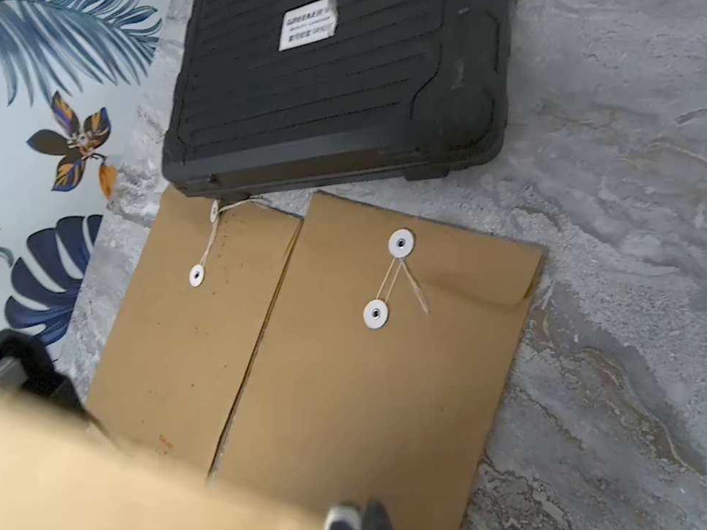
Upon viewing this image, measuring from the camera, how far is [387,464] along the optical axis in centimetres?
39.8

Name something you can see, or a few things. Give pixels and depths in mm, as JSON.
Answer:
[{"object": "black ribbed plastic case", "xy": [337, 27], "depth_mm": 432}]

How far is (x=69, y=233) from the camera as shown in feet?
2.405

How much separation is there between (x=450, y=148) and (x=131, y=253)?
0.472 metres

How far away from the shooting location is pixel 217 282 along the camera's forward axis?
0.548m

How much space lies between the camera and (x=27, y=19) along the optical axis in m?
0.649

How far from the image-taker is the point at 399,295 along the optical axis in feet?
1.397

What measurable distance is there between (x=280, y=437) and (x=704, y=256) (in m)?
0.368

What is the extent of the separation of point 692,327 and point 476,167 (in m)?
0.194

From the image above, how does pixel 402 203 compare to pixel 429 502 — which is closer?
pixel 429 502

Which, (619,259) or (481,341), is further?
(481,341)

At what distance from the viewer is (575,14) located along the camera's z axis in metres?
0.397

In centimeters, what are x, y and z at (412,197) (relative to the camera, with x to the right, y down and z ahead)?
(5.5, -5.9, 44.4)

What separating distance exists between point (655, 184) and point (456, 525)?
0.271 m

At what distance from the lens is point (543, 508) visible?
33.2cm

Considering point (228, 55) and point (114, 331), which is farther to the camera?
point (114, 331)

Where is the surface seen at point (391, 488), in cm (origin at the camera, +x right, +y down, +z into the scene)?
(3.1, 16.7, 39.2)

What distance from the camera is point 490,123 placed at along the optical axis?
36.5 centimetres
